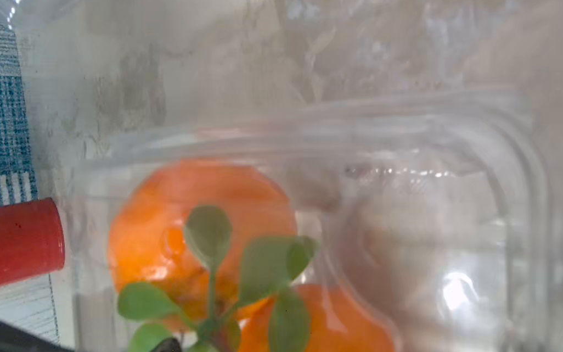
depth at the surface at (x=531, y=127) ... 98 mm
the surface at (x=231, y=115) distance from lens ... 216 mm
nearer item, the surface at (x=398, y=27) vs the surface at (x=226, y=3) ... the surface at (x=398, y=27)
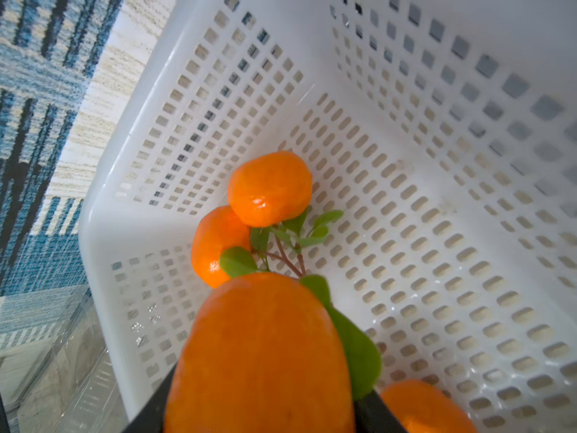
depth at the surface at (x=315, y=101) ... 201 mm
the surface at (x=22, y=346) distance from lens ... 448 mm
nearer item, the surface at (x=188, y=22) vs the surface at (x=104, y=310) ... the surface at (x=188, y=22)
